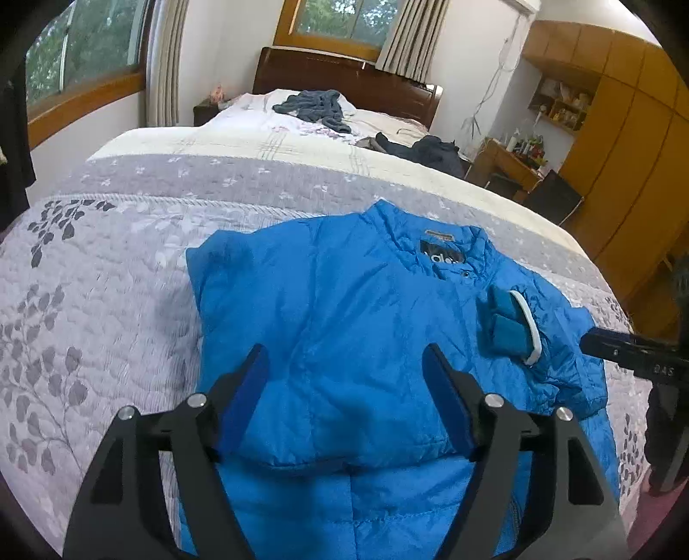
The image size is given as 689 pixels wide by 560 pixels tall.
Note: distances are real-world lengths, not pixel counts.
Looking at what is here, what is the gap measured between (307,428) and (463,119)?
10.512 feet

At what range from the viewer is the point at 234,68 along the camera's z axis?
1847 mm

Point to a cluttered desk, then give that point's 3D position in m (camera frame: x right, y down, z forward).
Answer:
(512, 160), at (1.617, -1.218, 2.021)

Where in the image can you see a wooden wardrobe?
(624, 151)

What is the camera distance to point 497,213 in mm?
567

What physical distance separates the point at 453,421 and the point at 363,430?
0.241 feet

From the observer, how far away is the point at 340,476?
0.435 feet

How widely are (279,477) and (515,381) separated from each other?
0.195m

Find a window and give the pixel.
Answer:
[77,56]

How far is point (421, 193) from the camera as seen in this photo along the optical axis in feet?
1.623

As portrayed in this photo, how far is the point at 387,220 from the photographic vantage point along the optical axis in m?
0.327

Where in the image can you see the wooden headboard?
(344,73)

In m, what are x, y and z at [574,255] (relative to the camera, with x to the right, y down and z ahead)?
(0.717, -0.092, 0.607)

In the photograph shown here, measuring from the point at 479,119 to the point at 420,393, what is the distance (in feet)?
10.651

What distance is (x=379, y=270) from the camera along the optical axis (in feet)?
0.744

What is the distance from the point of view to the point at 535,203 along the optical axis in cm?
166.6

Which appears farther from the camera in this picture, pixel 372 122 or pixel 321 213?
pixel 372 122

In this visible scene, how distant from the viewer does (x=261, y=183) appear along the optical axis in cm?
38.0

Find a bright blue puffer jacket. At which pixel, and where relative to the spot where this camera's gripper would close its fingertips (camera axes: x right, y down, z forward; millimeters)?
(366, 302), offset (14, -22, 68)

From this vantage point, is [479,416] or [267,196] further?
[267,196]

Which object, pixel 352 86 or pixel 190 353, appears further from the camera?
pixel 352 86

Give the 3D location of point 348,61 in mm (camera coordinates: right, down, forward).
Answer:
(13, -2123, 1866)
